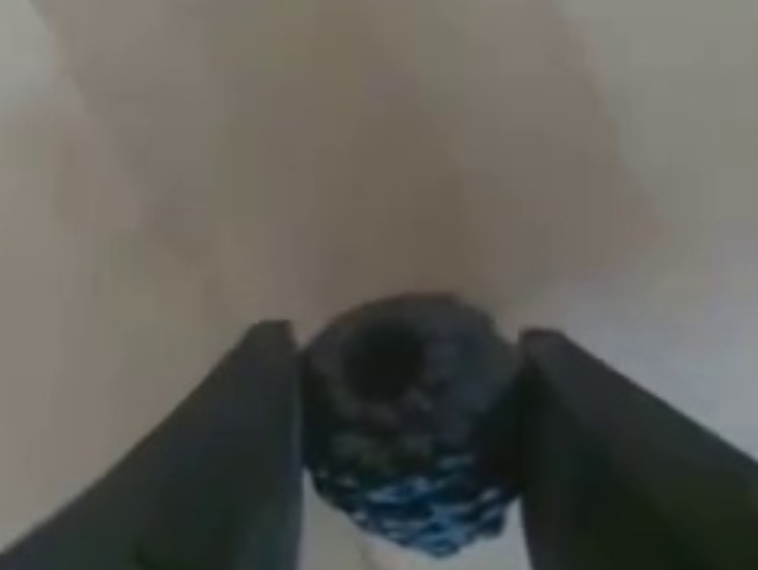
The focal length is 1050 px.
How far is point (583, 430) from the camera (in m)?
0.083
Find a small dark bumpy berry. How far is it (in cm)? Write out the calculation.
Location: (410, 430)
Edge pixels: (412, 296), (412, 549)
Size in pixels = 549 - 296 = 253 px
Real size: about 2.7 cm
Depth = focal length * real size / size in pixels = 1050 * 2.7 / 253 = 11.2 cm
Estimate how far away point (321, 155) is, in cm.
12.6
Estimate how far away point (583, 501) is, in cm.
8.1
